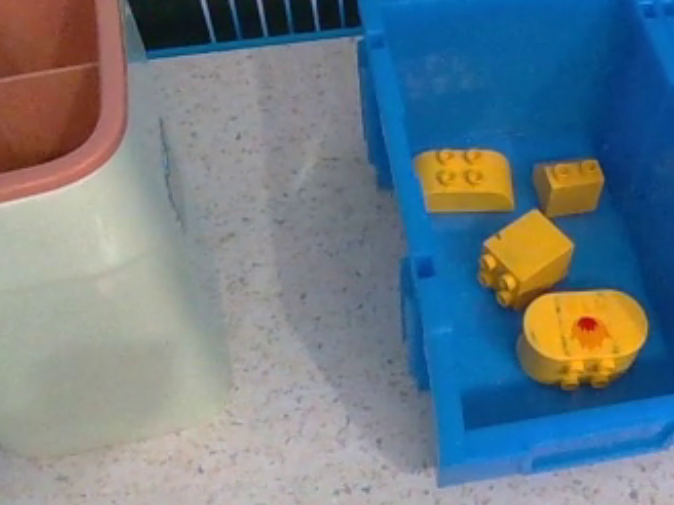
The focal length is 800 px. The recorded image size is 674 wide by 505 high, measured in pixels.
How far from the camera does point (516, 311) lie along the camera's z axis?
0.43m

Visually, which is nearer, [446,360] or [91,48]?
[446,360]

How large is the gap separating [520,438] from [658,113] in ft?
0.59

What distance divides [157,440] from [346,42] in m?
0.30

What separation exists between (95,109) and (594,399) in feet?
0.89

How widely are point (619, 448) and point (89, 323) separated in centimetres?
23.5

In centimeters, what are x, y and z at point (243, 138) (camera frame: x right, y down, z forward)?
(-5.8, -7.1, 52.6)

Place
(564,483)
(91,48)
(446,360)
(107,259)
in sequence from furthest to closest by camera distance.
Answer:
1. (564,483)
2. (91,48)
3. (446,360)
4. (107,259)

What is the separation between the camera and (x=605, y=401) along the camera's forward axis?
1.299ft

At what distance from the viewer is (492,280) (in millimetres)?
432

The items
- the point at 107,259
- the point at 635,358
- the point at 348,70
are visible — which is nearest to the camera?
the point at 107,259

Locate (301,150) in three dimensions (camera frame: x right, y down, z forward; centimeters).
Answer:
(-2.1, -6.3, 51.7)

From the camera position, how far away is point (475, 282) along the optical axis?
446 mm

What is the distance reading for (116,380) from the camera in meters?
0.36

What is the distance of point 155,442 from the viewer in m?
0.41

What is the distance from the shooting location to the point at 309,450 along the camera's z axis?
0.40 metres

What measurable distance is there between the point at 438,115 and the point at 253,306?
0.514 ft

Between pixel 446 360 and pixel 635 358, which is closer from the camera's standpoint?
pixel 446 360

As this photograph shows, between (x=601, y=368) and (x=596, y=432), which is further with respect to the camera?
(x=601, y=368)

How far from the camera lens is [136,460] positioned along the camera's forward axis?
0.41m

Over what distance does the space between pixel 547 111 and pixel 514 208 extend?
6.3 cm

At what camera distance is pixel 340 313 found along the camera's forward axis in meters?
0.45

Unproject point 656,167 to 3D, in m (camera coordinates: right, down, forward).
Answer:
(0.164, -0.044, 0.399)
